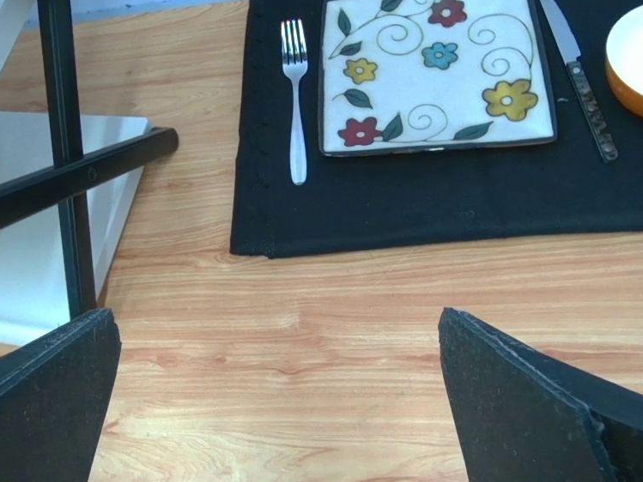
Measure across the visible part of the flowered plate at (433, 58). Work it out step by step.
Physical span ~ 21.0 cm
Edge pixels: (321, 75), (543, 58)
Apparent span = sqrt((543 - 321)**2 + (75 - 58)**2) = 223 px
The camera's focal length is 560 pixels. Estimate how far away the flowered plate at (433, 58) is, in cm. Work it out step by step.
Depth = focal length * physical span / apparent span = 560 * 21.0 / 223 = 52.7 cm
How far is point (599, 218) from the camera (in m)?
0.453
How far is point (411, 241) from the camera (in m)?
0.479
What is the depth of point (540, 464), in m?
0.090
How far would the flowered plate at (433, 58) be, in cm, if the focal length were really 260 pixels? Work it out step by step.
Depth = focal length * physical span / apparent span = 260 * 21.0 / 223 = 24.5 cm
